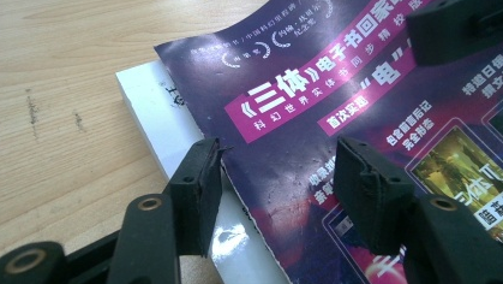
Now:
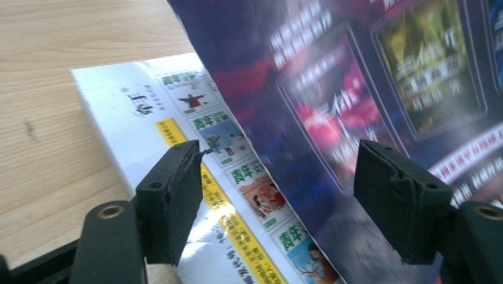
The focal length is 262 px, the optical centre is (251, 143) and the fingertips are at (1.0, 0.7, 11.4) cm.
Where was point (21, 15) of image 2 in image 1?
[70, 14]
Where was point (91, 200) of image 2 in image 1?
[133, 186]
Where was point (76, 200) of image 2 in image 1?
[119, 186]
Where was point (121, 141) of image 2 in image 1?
[159, 133]
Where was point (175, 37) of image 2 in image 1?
[210, 25]
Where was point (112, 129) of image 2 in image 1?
[151, 121]
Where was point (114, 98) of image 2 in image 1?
[152, 92]
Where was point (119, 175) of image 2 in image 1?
[157, 163]
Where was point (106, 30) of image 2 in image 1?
[144, 23]
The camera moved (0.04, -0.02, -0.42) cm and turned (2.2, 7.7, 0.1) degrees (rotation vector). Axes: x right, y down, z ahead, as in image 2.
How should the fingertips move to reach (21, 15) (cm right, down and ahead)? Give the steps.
Same point in image 1: (70, 14)
Lens distortion: small
Corrected for the turn = (70, 14) rotated by (-2.2, -7.7, -0.1) degrees = (16, 13)
Disparity in x = 16 − 21 = -5 px, too small to triangulate
Depth by eye ≈ 18.9 cm
Right of the camera ≈ -16.8 cm
Down from the camera ≈ -9.3 cm
From the fingertips = (right, down, depth) − fingertips = (-16.8, -9.3, 18.9) − (1.0, 0.7, 11.4) = (-17.8, -10.0, 7.5) cm
Between the fingers? no
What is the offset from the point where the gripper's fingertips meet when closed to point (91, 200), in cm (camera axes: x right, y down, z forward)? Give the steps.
Same point in image 1: (133, 186)
Lens distortion: small
Corrected for the turn = (133, 186) rotated by (-2.2, -7.7, -0.1) degrees = (87, 200)
Disparity in x = 87 − 91 = -4 px, too small to triangulate
Depth by eye ≈ 12.5 cm
Right of the camera = (x − centre x) × depth / focal length = (91 − 251) × 12.5 / 262 = -7.6 cm
Down from the camera = (y − centre y) × depth / focal length = (200 − 143) × 12.5 / 262 = 2.7 cm
From the fingertips = (right, down, depth) − fingertips = (-7.6, 2.7, 12.5) − (1.0, 0.7, 11.4) = (-8.6, 2.0, 1.1) cm
Between the fingers? no
